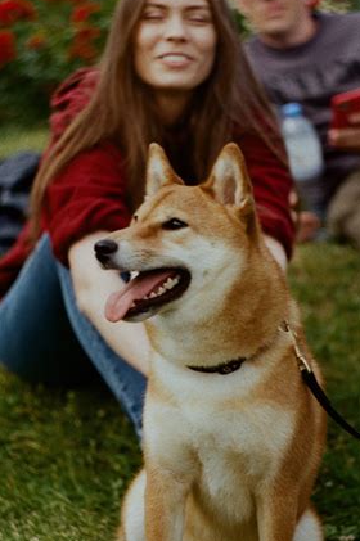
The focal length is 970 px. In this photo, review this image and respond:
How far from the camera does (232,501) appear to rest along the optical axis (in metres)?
2.24

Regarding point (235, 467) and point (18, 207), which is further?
point (18, 207)

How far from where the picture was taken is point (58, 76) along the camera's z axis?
7.10m

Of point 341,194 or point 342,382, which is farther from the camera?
point 341,194

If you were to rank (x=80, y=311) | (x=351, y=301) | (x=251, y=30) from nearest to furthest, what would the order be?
(x=80, y=311) → (x=351, y=301) → (x=251, y=30)

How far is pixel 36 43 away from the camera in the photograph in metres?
6.98

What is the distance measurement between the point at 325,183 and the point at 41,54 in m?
2.90

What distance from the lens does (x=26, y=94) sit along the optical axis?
7.48 m

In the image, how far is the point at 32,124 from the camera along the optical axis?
7473mm

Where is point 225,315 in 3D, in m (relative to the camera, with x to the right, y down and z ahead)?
(0.10, 0.10, 2.17)

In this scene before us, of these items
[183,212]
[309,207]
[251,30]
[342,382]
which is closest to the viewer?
[183,212]

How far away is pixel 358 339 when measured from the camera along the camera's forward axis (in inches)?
160

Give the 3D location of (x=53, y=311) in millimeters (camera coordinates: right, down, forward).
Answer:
(-434, 142, 3335)

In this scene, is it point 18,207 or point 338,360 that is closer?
point 338,360

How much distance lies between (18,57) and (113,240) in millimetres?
5450

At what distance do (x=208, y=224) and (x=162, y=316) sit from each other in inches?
9.1

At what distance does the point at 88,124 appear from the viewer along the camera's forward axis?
3128 mm

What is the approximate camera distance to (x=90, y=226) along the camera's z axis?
9.52ft

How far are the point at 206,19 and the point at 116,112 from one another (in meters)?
0.41

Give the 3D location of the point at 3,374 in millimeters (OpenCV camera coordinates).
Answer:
(-704, 416, 3870)

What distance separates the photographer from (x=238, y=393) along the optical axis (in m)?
2.16

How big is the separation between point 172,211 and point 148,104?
105 centimetres

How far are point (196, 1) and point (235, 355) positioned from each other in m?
1.35
